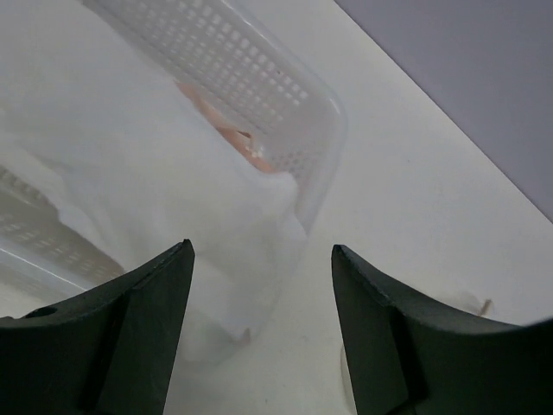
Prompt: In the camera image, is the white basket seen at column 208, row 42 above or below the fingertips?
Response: Above.

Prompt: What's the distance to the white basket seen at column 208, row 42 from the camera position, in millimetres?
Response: 322 mm.

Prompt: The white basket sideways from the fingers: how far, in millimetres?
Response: 61 mm left.

